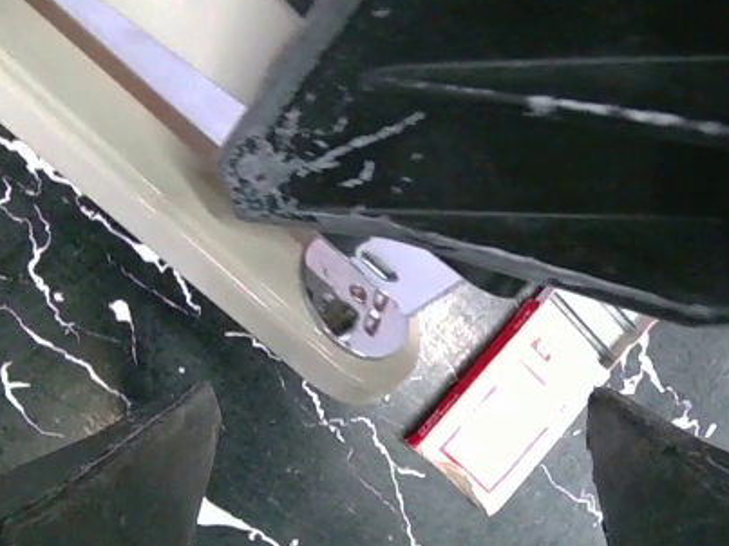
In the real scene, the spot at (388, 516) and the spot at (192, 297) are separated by 0.101 metres, point to point.
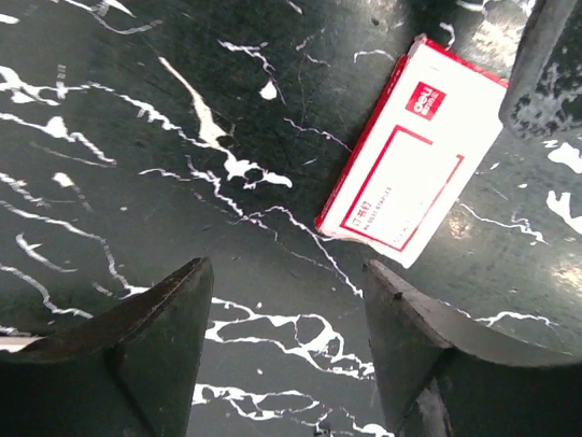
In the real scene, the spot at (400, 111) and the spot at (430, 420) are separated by 0.094 metres, point to point.
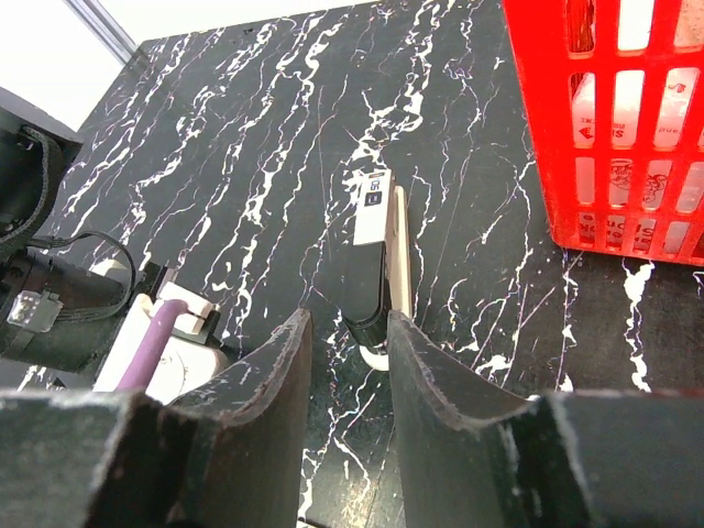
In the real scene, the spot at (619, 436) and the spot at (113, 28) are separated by 0.873 metres, point to point.
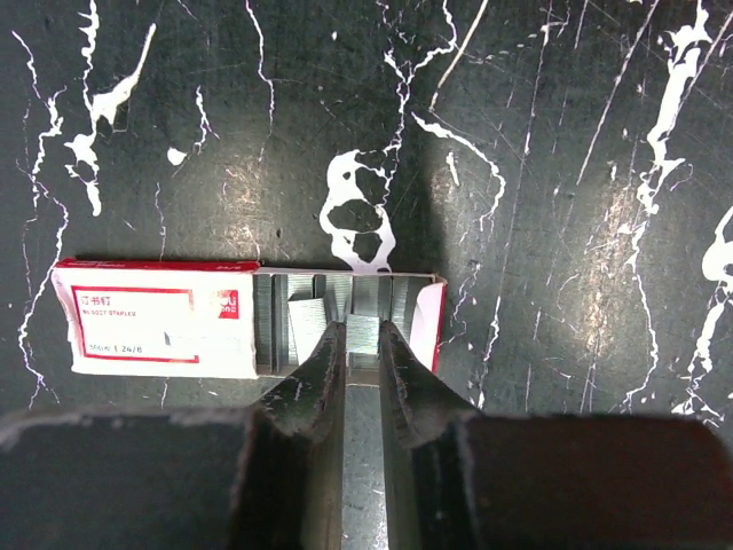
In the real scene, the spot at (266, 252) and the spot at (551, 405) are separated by 0.119 metres, point to point.
